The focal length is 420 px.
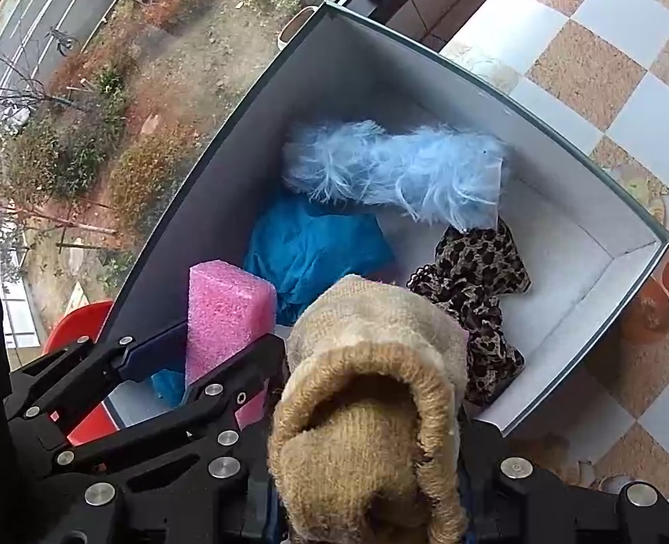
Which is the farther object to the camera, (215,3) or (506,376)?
(215,3)

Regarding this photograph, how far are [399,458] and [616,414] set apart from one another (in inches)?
8.71

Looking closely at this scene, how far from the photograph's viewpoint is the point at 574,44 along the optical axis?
223 mm

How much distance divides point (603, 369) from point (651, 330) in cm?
3.9

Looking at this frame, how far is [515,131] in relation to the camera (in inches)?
7.04

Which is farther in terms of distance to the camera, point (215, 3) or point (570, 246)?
point (215, 3)

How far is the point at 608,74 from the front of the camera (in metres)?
0.214

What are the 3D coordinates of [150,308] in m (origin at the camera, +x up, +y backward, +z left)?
(-0.025, -0.272, 0.127)

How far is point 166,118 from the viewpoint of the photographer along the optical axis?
6.231 feet

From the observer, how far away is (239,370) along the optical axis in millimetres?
163

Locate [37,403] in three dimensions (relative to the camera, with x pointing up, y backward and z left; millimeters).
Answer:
(-53, -138, 125)

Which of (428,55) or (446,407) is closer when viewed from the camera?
(446,407)

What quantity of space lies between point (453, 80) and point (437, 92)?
3.7cm

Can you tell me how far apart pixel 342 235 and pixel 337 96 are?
97mm

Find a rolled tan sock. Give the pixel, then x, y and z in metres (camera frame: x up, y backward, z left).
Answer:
[366, 448], at (-0.029, -0.065, -0.005)

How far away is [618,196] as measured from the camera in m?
0.137

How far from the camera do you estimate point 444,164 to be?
0.202 m

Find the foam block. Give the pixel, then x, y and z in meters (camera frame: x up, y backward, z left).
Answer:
[226,318], at (-0.020, -0.182, 0.048)

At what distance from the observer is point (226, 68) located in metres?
1.751
